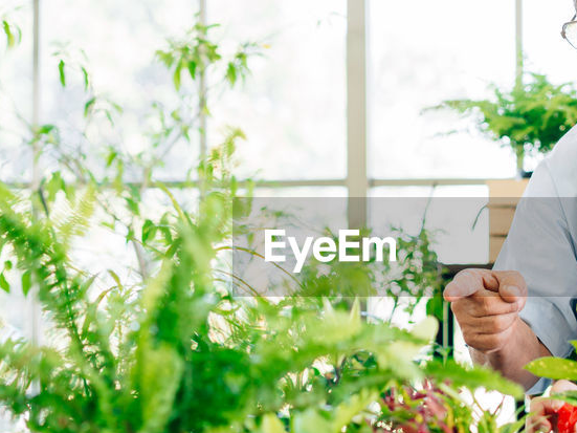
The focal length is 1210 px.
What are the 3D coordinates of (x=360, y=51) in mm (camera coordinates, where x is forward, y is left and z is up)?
(3634, -218, 493)

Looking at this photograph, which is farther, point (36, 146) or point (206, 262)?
point (36, 146)

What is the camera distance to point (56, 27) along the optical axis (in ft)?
12.4

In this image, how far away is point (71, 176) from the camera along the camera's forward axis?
3.56m

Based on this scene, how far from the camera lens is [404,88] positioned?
11.9ft

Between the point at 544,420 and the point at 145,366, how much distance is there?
47 cm

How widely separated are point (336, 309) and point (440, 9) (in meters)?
2.75

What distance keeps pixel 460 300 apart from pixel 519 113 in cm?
136

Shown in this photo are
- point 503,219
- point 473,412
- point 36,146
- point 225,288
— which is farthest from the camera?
point 36,146

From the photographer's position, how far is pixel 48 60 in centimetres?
376

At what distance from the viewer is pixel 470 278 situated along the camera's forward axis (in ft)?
5.94

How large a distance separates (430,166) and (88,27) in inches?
44.3

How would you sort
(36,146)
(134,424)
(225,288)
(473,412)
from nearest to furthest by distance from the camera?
(134,424), (473,412), (225,288), (36,146)

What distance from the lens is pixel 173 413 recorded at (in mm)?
931

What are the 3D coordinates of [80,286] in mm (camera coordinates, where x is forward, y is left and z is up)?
(1041, 173, -59)

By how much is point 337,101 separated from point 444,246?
57 centimetres

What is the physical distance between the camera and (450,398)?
1.14m

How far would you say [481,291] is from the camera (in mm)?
1806

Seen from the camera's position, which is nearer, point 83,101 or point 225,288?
point 225,288

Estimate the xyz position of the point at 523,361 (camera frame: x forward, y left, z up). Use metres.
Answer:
(2.11, -0.42, -0.26)

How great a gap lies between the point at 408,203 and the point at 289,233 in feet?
1.20

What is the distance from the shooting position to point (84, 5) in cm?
379

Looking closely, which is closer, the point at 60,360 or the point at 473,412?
the point at 60,360
